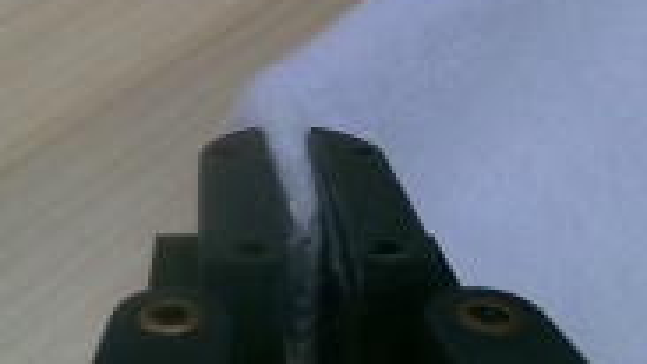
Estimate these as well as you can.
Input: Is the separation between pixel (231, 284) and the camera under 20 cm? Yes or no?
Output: Yes
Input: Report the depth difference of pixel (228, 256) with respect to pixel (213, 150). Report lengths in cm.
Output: -2.8 cm
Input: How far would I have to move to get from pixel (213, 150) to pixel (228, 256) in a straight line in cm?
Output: 3.1 cm
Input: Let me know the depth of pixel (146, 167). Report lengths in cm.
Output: 18.7 cm
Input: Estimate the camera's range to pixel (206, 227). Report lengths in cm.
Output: 8.4 cm
